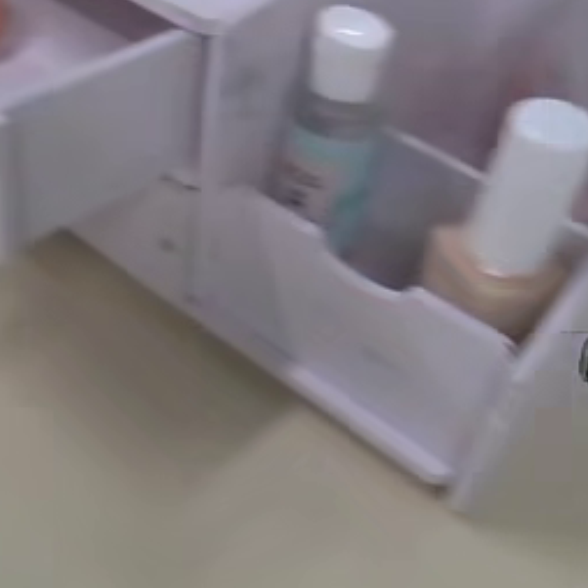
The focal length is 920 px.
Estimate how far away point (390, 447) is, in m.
0.286
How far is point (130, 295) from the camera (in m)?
0.340
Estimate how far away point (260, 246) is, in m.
0.290
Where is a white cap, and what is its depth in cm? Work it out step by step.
Pixel: (549, 151)
Edges: (501, 274), (566, 102)
Span in the image = sqrt((566 - 501)^2 + (274 - 102)^2) = 184 px
True span: about 4.8 cm
Distance = focal length * true span / span in the image = 920 * 4.8 / 184 = 24.0 cm
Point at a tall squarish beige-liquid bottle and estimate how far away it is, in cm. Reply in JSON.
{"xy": [491, 262], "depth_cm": 25.3}
